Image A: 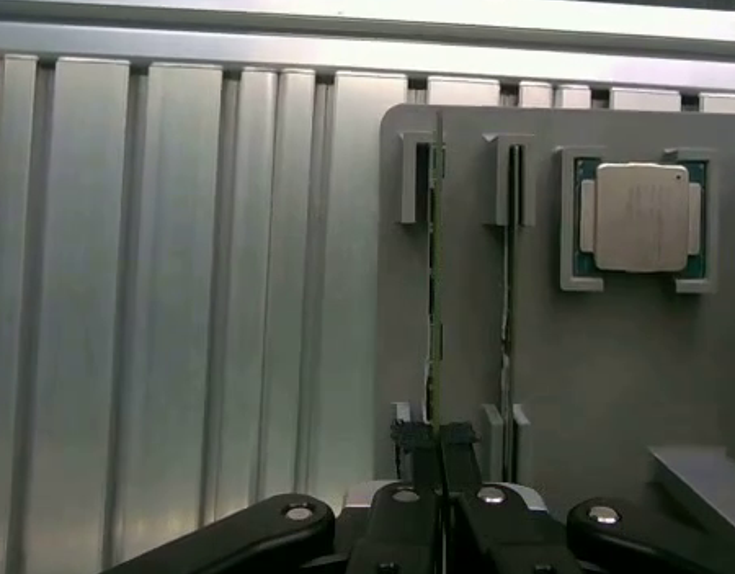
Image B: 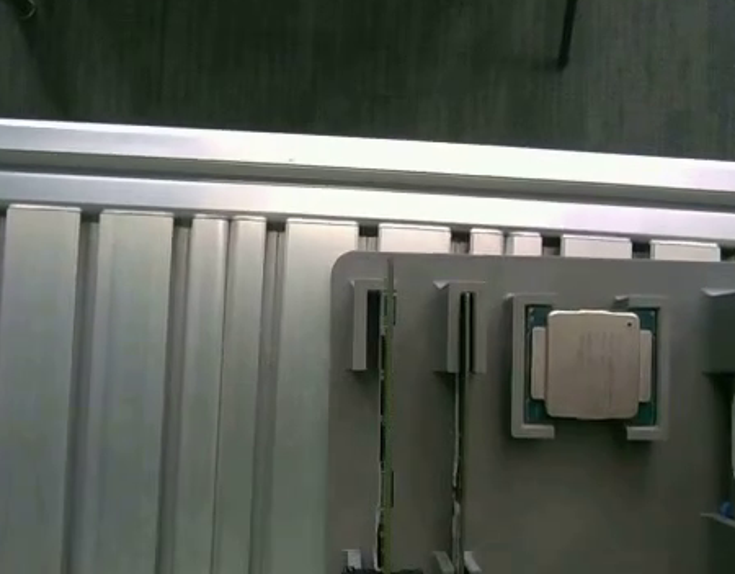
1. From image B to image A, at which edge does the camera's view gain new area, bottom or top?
bottom
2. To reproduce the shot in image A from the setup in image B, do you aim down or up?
down
